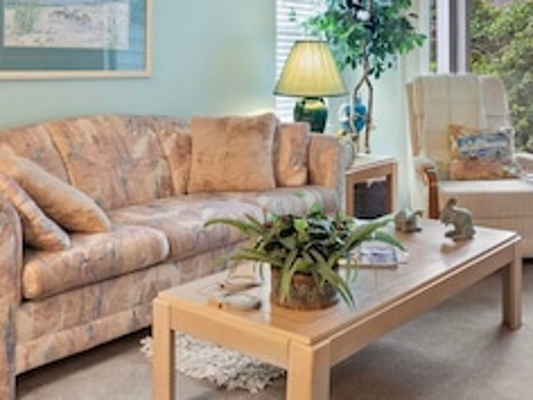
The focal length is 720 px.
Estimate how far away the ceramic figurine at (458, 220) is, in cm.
303.7
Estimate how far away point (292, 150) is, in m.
4.176
